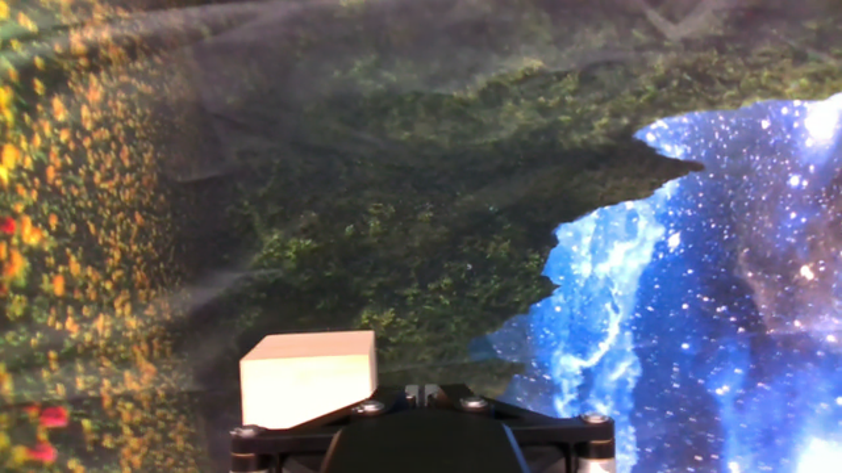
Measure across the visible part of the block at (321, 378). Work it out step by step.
Physical span ~ 6.4 cm
Edge pixels: (239, 383), (376, 376)
Span in pixels = sqrt((376 - 239)**2 + (383 - 376)**2) = 137 px
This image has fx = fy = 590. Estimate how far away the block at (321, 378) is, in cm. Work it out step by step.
Distance from the camera = focal length * physical span / span in pixels = 590 * 6.4 / 137 = 27.6 cm
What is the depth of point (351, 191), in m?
0.33
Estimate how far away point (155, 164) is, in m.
0.33
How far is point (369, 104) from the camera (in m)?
0.33
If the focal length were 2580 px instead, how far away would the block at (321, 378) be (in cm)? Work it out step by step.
Distance from the camera = focal length * physical span / span in pixels = 2580 * 6.4 / 137 = 120.5 cm
